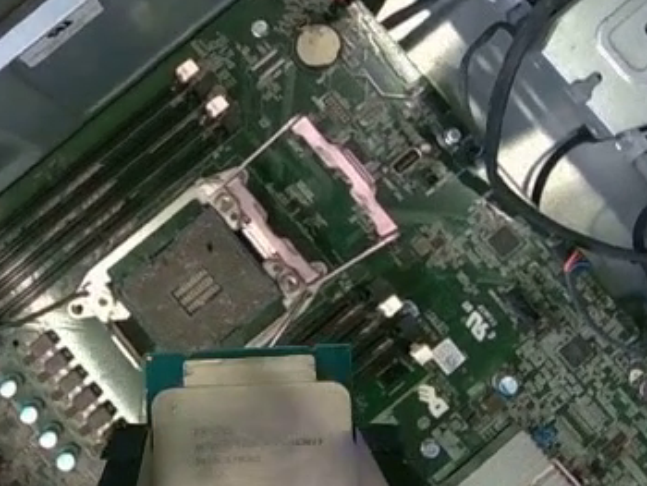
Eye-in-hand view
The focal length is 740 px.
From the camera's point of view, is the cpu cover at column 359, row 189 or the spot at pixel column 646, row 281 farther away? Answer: The spot at pixel column 646, row 281 is further.
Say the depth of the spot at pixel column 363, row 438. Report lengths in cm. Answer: Its depth is about 15.3 centimetres.
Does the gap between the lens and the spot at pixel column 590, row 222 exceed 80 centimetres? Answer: No.
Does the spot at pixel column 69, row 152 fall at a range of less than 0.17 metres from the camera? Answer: No.
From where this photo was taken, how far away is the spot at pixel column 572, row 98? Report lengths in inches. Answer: The depth is 10.8 inches.
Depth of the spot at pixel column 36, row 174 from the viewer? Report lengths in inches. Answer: Roughly 12.6 inches from the viewpoint.
